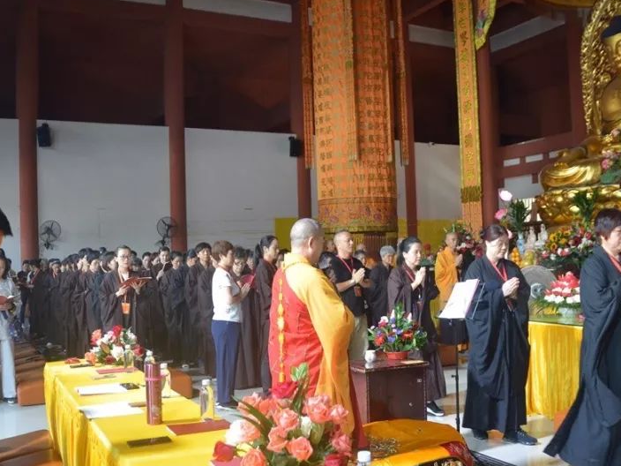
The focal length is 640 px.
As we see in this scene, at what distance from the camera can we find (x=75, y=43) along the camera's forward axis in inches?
544

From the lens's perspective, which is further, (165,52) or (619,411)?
(165,52)

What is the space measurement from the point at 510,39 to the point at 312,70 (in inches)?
377

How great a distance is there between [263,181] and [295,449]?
12061mm

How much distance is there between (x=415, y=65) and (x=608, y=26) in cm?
687

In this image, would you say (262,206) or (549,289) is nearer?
(549,289)

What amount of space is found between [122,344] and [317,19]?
4.56 meters

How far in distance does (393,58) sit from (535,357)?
4298 mm

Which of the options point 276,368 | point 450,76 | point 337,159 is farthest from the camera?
point 450,76

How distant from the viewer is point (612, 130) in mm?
9197

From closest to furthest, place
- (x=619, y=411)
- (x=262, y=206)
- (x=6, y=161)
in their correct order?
(x=619, y=411), (x=6, y=161), (x=262, y=206)

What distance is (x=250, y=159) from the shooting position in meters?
13.5

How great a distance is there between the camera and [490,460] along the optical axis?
13.2 feet

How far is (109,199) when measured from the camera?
40.1 ft

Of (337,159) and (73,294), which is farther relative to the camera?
(73,294)

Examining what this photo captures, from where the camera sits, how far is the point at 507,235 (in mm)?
4471

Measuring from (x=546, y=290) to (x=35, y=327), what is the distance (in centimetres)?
841

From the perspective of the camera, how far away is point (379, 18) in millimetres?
7228

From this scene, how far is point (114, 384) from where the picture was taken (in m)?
3.40

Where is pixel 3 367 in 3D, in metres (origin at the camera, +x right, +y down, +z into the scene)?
(-3.06, 1.34, 6.22)

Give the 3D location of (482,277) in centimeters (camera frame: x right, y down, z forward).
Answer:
(117, 31, 440)

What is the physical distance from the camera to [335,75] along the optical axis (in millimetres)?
7023

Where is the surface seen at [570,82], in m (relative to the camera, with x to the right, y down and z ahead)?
(5.53, -3.20, 13.81)
